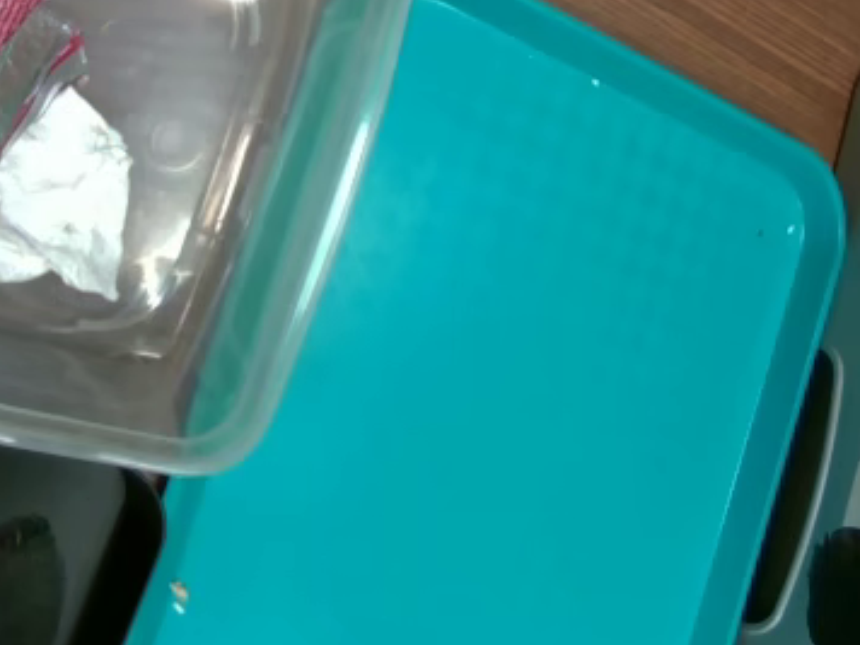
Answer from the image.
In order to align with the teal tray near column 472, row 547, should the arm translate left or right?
For the teal tray near column 472, row 547, it's right.
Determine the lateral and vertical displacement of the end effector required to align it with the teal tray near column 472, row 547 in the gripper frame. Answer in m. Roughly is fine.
Move 0.01 m right and 0.19 m down.
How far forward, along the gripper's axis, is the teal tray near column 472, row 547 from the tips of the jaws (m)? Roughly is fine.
About 0.20 m along the axis.
